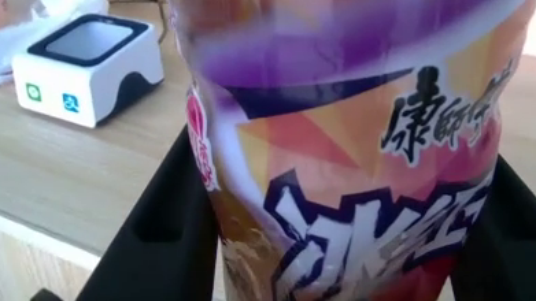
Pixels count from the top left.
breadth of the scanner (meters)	0.140
